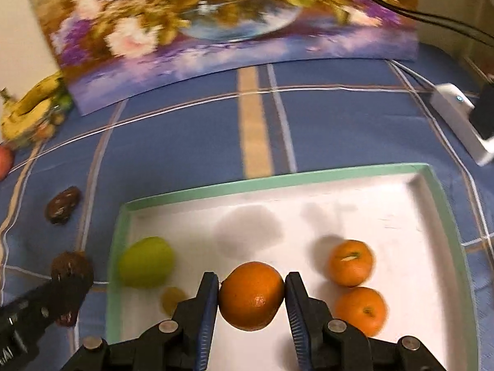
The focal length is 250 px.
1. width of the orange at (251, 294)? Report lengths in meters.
0.027 m
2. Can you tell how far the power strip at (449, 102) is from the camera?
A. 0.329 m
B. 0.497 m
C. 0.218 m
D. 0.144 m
C
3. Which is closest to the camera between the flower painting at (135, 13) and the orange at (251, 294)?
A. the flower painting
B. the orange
B
